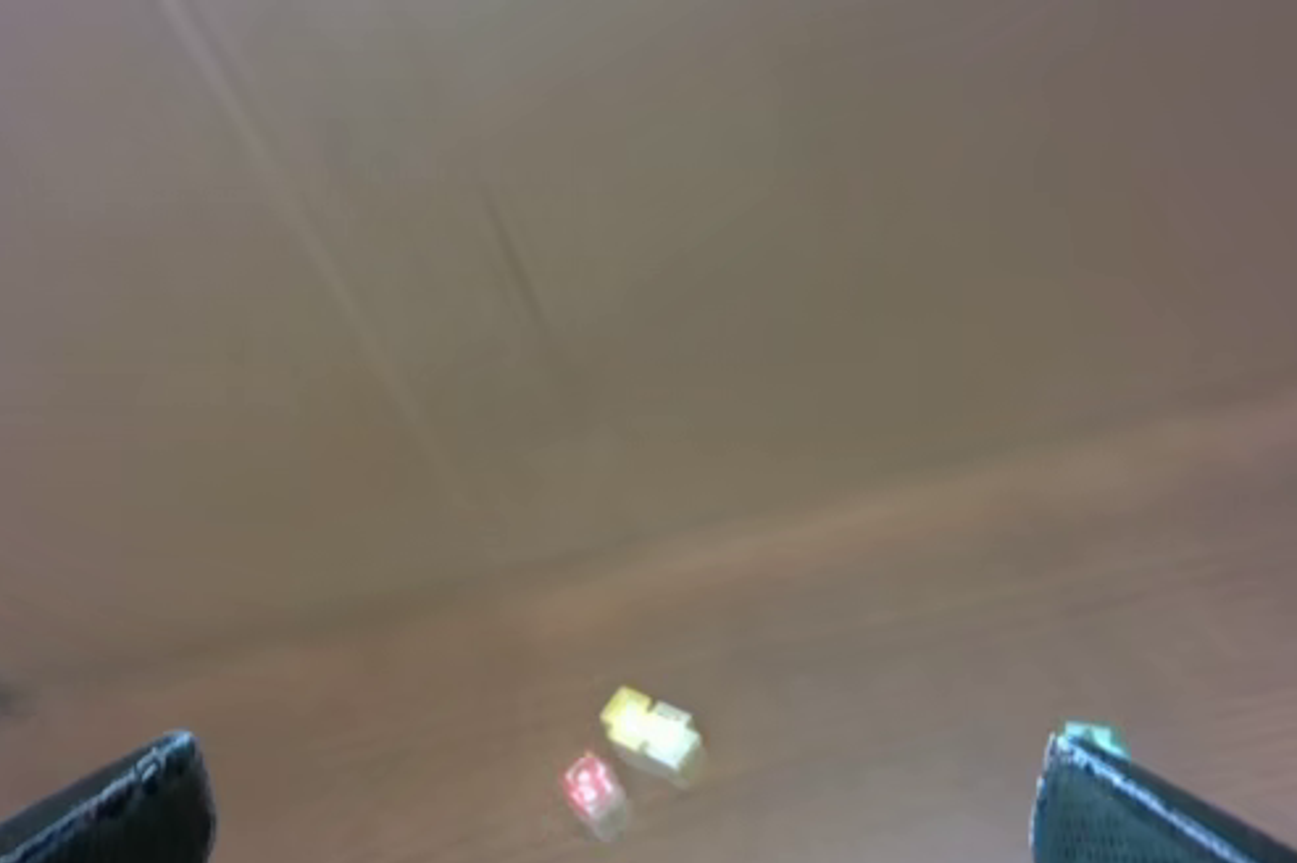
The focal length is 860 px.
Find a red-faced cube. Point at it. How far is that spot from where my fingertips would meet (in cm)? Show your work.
Where the fingertips would meet: pixel (616, 783), depth ≈ 9.5 cm
Red-faced cube: pixel (593, 790), depth ≈ 57.3 cm
Ahead = object depth − fingertip depth = 57.3 − 9.5 = 47.8 cm
Right of the fingertips ≈ -1.7 cm
Down from the fingertips ≈ 18.1 cm
Total distance = √(ahead² + right² + down²) = √(47.8² + (-1.7)² + 18.1²) = 51.1 cm
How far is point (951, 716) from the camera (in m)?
0.551
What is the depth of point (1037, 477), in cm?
68.3
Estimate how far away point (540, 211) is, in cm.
61.8
